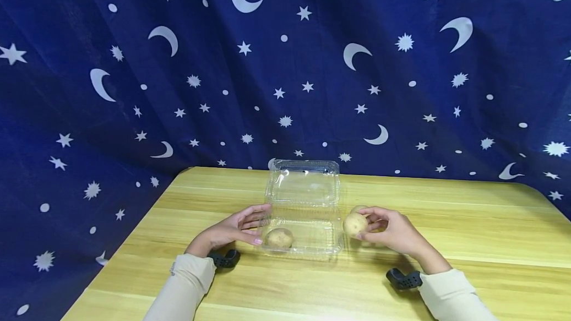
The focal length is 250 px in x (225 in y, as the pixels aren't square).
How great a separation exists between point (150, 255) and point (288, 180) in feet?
1.147

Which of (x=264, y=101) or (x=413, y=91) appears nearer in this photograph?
(x=413, y=91)

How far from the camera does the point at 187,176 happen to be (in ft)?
2.522

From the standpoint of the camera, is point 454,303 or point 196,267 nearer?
point 454,303

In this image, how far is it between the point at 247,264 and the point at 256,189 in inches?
9.52

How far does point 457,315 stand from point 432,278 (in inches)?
2.19

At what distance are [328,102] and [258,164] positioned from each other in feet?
0.986

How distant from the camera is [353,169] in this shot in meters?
0.742

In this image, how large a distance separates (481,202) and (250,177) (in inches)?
24.07

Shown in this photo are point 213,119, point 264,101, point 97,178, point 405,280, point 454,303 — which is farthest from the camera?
point 213,119

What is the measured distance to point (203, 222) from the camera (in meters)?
0.629

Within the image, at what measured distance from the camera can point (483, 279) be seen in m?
0.472

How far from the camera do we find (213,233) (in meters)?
0.506

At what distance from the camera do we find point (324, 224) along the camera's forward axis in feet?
1.934

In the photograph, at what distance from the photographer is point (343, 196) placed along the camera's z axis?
673 millimetres

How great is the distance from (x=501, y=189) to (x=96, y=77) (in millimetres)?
962

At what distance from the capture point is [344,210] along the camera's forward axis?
2.024 feet

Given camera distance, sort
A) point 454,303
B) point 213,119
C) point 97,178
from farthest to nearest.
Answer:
1. point 213,119
2. point 97,178
3. point 454,303

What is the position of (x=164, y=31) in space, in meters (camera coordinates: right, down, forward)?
(-0.259, -0.306, 0.544)

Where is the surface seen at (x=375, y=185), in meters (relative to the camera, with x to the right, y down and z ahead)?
(0.252, 0.078, 0.705)

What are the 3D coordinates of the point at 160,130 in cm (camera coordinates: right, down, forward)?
(-31.9, -8.4, 65.5)

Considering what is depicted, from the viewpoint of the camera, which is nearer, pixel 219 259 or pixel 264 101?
pixel 219 259

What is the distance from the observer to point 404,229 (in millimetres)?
442
